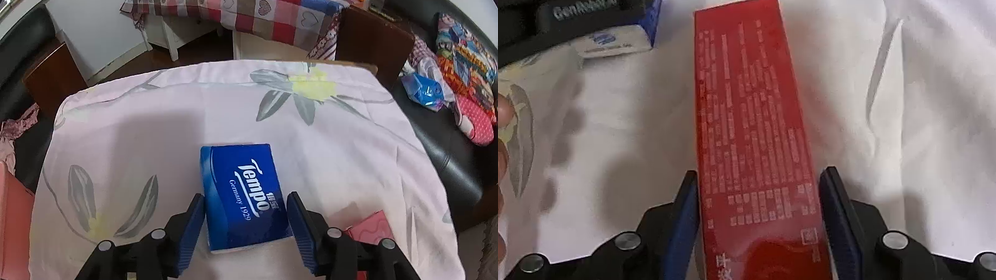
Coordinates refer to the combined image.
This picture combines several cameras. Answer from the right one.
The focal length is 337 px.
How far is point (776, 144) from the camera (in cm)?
11.5
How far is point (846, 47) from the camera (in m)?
0.150
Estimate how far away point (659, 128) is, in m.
0.158
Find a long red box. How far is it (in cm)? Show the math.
Pixel: (760, 163)
Edges: (698, 174), (812, 159)
Span in pixels = √((812 − 698)² + (174 − 159)²) = 115 px
Physical span ≈ 3.9 cm
Depth = focal length × physical span ÷ span in pixels = 337 × 3.9 ÷ 115 = 11.4 cm
